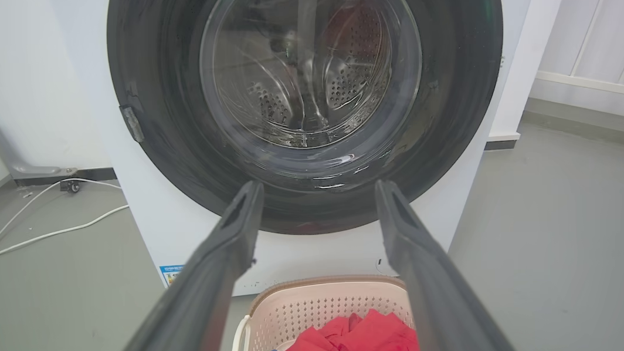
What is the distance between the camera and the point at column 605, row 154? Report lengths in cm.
115.8
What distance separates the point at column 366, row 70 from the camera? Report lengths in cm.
45.1
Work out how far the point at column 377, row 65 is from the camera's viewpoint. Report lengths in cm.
44.2
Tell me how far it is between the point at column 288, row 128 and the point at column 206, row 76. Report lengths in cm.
15.4
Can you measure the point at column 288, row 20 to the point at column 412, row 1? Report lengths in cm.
16.4
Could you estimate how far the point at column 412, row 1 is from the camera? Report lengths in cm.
33.9
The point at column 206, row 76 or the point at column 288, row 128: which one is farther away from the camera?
point at column 288, row 128
